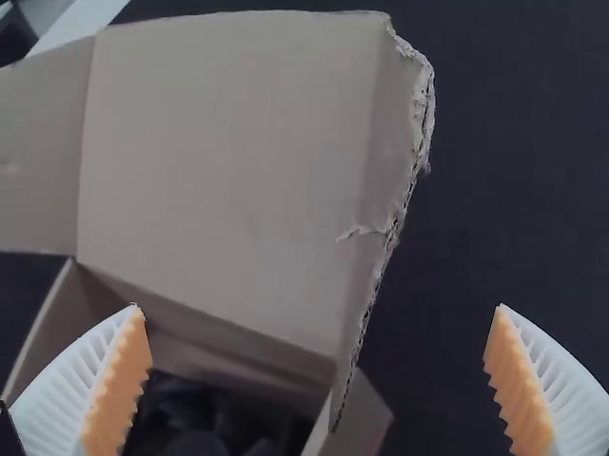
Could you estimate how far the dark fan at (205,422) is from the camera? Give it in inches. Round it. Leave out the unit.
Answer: 10
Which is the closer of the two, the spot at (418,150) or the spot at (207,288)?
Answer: spot at (418,150)
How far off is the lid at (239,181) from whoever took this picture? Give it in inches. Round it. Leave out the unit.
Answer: 8
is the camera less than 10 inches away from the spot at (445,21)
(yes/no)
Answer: no
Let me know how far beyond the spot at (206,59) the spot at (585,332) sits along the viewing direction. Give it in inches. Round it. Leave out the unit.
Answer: 2
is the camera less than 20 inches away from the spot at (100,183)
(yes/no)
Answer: yes
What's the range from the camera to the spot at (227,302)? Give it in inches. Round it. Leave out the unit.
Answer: 9
